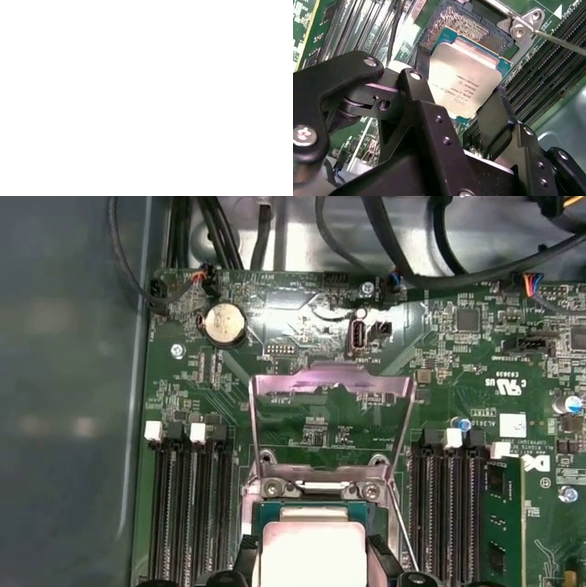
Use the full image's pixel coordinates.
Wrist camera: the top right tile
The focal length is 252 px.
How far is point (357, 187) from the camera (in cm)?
5.9
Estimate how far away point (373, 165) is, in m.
0.23
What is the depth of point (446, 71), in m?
0.14
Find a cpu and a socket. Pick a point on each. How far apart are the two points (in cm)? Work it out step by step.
Cpu: at (471, 67), depth: about 14.0 cm
Socket: at (459, 22), depth: about 15.1 cm
Offset across the image: about 2.9 cm
Depth offset = 15.1 - 14.0 = 1.1 cm
Total distance = sqrt(offset across the image^2 + depth offset^2) = sqrt(2.9^2 + 1.1^2) = 3.1 cm
